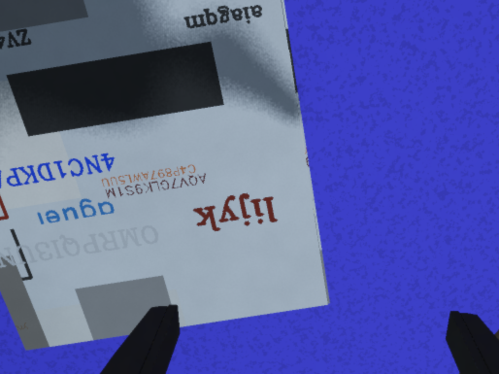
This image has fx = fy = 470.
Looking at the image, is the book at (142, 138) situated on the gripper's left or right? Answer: Left.
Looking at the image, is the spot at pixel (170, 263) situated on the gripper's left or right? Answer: Left.
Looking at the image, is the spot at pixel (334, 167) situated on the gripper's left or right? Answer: Right.
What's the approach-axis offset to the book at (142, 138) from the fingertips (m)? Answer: Around 0.112 m to go.
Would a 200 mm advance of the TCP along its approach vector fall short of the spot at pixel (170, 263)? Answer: Nope.
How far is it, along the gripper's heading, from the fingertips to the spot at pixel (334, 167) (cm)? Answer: About 12.5 cm, forward only.
